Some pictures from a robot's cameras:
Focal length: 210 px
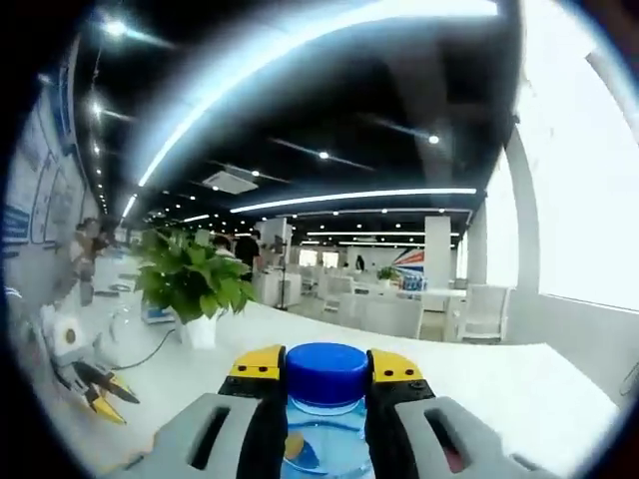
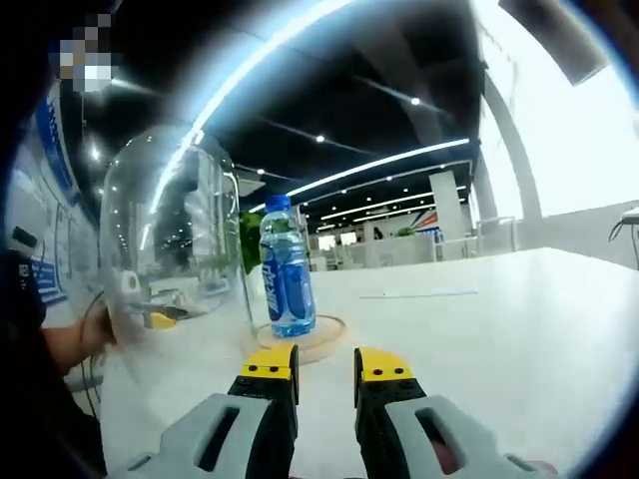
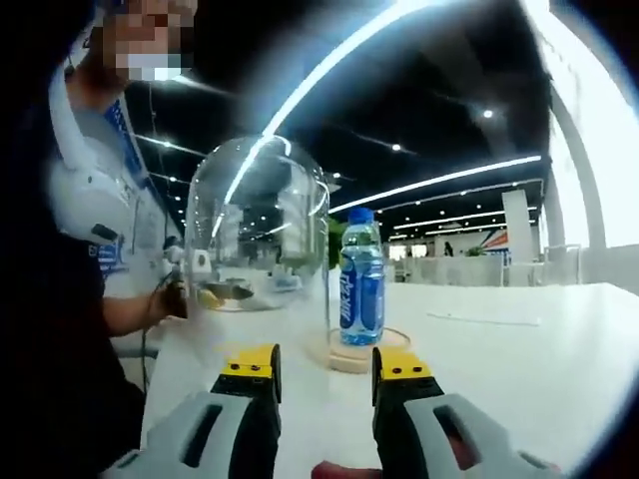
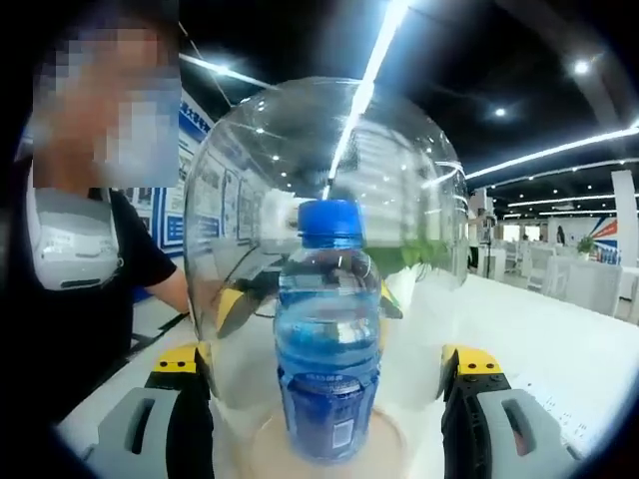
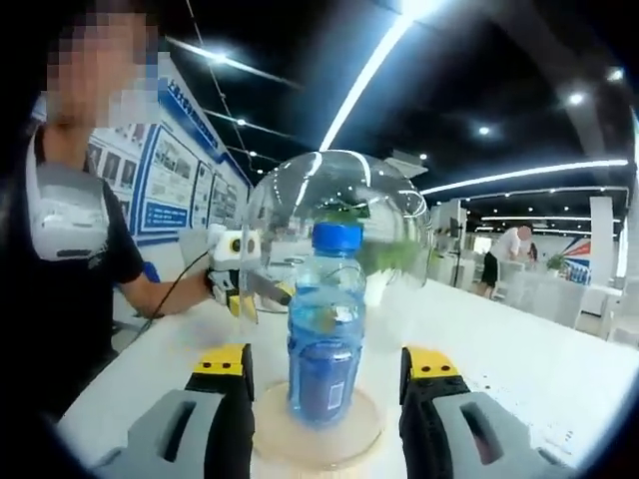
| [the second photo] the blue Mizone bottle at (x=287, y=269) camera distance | 0.28 m |
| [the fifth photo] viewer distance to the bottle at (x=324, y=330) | 0.15 m |
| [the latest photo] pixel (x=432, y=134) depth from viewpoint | 2.72 m |
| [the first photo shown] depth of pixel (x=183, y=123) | 1.88 m |
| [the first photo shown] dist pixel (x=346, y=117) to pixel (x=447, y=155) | 1.66 m |
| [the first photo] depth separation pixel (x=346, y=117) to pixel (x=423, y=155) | 0.48 m |
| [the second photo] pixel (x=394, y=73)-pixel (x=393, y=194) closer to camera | Pixel (x=394, y=73) |
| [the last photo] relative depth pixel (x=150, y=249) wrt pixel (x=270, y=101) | -0.96 m |
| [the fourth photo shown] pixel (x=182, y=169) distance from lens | 1.84 m |
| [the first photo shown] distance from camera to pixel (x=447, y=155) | 2.66 m |
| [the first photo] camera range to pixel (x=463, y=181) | 3.19 m |
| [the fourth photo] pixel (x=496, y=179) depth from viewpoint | 3.47 m |
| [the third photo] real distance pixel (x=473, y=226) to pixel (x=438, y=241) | 1.19 m |
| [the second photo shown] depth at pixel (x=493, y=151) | 2.50 m |
